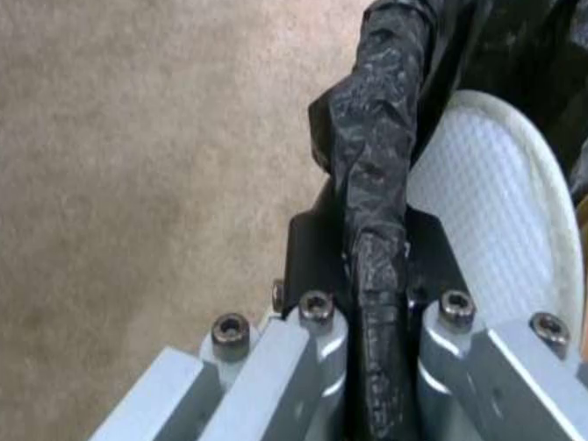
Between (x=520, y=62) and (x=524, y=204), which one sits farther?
(x=520, y=62)

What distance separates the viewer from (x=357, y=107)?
11.8cm

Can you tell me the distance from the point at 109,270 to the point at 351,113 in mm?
435

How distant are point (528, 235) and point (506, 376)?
0.257ft

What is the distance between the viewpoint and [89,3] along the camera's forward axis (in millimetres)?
614

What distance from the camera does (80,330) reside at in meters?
0.46

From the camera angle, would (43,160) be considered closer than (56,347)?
No

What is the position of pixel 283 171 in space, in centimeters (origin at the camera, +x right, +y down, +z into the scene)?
(-1.4, -5.0, 57.9)

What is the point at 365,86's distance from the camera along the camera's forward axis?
120 millimetres

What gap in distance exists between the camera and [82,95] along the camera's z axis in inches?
22.07

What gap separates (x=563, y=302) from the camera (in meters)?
0.13

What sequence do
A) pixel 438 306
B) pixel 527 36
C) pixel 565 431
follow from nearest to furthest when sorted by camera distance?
pixel 565 431 → pixel 438 306 → pixel 527 36

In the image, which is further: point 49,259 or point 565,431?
point 49,259

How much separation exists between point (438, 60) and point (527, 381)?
9.1 cm

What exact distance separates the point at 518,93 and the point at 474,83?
0.91 inches

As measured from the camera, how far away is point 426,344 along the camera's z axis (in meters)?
0.09

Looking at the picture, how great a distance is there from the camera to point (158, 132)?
562 millimetres

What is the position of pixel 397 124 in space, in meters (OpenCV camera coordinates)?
(0.029, -0.020, 0.116)

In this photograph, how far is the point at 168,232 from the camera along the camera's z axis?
0.52m

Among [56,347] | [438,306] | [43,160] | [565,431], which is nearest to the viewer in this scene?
[565,431]

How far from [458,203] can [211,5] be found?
58.9 cm

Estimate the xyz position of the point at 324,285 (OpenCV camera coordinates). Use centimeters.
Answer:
(0.7, 1.2, 10.4)

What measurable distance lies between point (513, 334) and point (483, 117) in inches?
3.43
